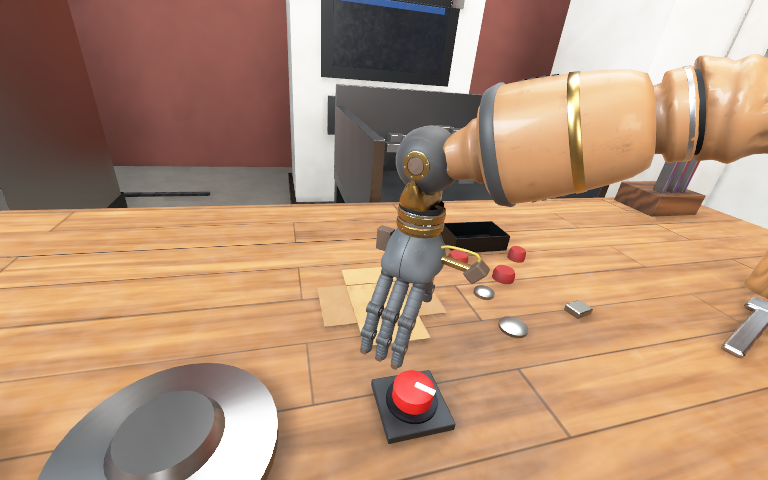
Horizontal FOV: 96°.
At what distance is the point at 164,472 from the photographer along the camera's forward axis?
1.166ft

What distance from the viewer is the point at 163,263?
0.759 meters

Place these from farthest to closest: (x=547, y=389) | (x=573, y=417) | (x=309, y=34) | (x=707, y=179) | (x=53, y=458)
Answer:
(x=707, y=179) > (x=309, y=34) > (x=547, y=389) > (x=573, y=417) > (x=53, y=458)

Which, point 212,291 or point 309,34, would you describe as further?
point 309,34

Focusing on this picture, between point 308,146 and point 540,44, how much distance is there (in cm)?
344.7

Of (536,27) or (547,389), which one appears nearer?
(547,389)

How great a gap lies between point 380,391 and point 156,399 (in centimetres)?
28.3

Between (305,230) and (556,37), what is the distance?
4.822 m

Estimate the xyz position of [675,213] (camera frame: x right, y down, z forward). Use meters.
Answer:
(1.103, -0.100, 1.320)

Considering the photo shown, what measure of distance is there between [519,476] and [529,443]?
5.1 cm

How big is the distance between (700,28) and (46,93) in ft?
13.282

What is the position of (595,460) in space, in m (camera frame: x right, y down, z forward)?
(0.272, 0.284, 0.449)

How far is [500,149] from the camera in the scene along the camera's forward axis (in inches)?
12.01

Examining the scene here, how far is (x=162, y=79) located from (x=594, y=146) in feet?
14.012

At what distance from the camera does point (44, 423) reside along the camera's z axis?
431mm

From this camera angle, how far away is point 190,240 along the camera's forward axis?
85.6cm

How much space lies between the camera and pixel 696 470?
0.449 metres

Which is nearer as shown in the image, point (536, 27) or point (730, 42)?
point (730, 42)

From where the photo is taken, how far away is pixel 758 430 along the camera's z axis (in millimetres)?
510

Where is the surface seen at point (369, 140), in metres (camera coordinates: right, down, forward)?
(-0.049, -0.334, 1.170)

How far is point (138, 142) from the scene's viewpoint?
144.75 inches

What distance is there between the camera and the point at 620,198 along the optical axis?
1408 mm

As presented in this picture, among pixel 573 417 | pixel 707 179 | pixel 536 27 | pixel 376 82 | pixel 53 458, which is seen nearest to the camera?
pixel 53 458
